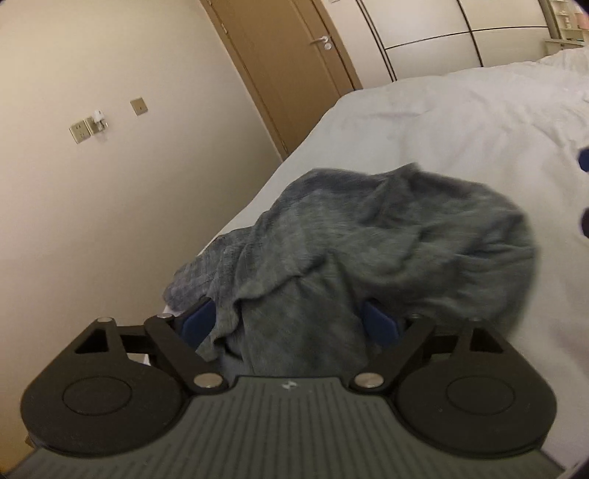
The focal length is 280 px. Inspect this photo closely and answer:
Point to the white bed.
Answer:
[460, 122]

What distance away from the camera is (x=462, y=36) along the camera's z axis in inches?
54.53

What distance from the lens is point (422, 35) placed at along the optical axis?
150.5 cm

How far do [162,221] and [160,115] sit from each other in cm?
61.6

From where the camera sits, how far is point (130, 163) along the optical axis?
45.22 inches

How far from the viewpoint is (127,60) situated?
106.2 cm

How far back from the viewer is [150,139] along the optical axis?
125.0 centimetres

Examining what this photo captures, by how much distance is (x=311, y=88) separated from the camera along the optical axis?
2009 mm

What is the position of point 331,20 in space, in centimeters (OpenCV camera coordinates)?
(26.5, -170.0, 161.1)

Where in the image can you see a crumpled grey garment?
(387, 236)

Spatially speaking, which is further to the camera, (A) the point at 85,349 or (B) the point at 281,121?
(B) the point at 281,121

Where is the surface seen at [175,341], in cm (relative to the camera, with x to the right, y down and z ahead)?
(-3.9, 3.3, 7.7)

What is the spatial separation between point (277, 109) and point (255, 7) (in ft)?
3.256

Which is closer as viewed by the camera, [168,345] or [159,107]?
[168,345]

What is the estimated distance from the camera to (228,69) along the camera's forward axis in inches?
69.95

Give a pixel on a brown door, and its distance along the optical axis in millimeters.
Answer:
(295,66), 1927 millimeters

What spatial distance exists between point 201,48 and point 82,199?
4.503 feet

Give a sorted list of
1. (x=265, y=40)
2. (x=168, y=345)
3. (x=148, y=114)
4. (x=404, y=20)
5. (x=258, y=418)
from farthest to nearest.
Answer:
1. (x=265, y=40)
2. (x=404, y=20)
3. (x=148, y=114)
4. (x=168, y=345)
5. (x=258, y=418)

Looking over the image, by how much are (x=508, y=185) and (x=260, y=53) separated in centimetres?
232.2

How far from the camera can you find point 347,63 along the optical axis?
1.805m
